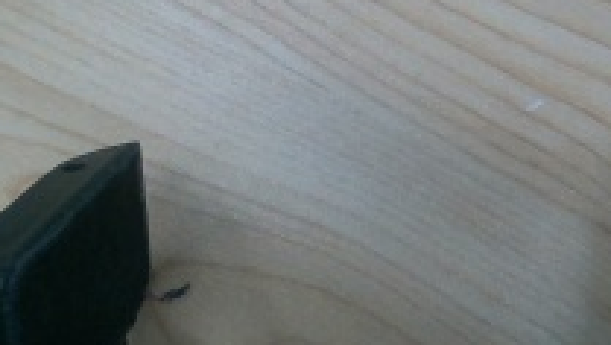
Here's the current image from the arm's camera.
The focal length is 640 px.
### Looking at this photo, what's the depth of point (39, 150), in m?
roughly 0.115 metres

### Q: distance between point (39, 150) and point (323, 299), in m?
roughly 0.057 metres

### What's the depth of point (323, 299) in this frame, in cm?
roughly 10.1 centimetres

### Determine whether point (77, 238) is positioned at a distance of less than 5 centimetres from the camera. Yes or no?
no

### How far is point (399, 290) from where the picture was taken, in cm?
roughly 10.1 centimetres

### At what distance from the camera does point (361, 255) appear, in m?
roughly 0.104 metres

